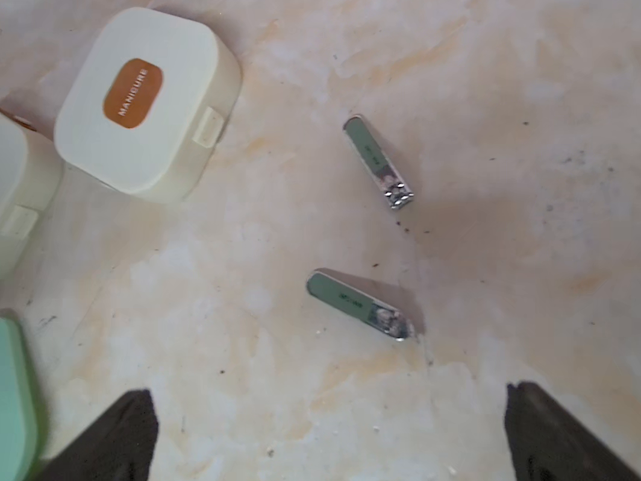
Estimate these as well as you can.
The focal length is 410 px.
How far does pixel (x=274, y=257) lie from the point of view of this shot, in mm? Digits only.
232
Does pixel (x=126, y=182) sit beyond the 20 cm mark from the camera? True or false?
True
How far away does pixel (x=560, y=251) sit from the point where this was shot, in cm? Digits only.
18
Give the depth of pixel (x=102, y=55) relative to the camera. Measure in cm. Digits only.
27
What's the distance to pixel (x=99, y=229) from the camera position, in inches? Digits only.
11
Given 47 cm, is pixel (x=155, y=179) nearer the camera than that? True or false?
True
